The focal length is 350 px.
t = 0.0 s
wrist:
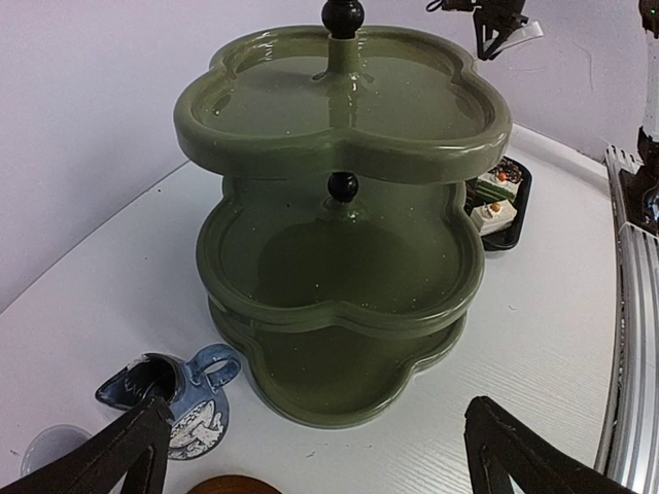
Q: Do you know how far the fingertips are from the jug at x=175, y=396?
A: Around 0.181m.
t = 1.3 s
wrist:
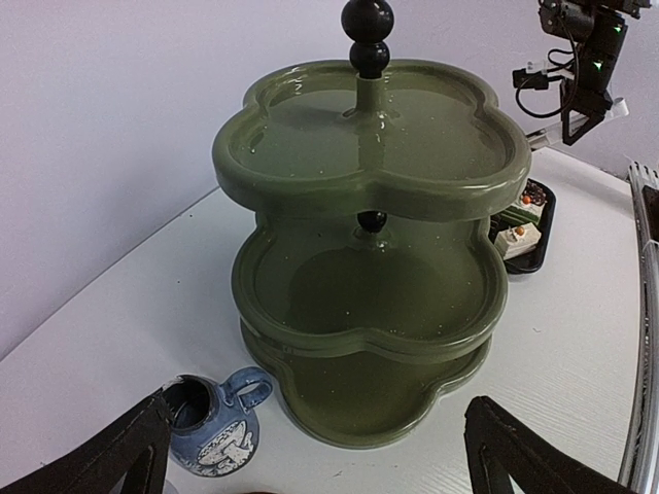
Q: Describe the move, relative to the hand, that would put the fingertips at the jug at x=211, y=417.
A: Left 0.083m, down 0.138m, forward 0.096m.
